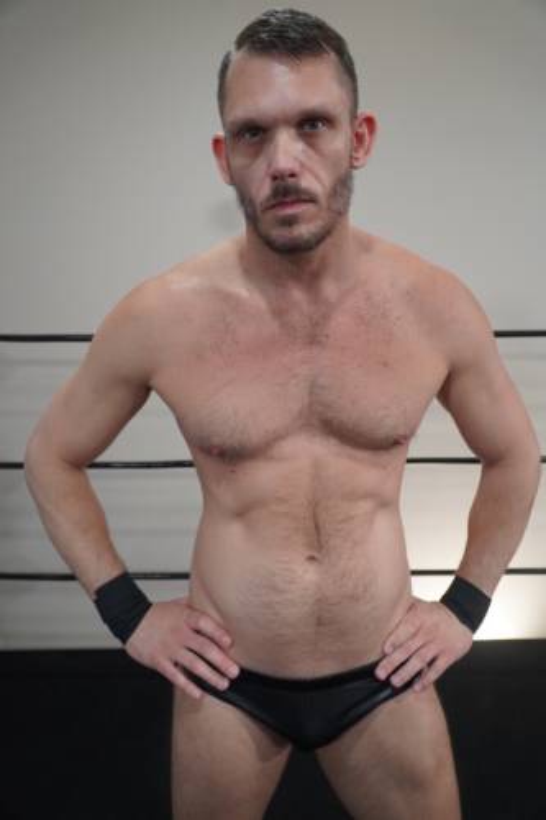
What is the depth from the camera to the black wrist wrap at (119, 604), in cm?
91.0
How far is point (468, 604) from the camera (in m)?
0.91
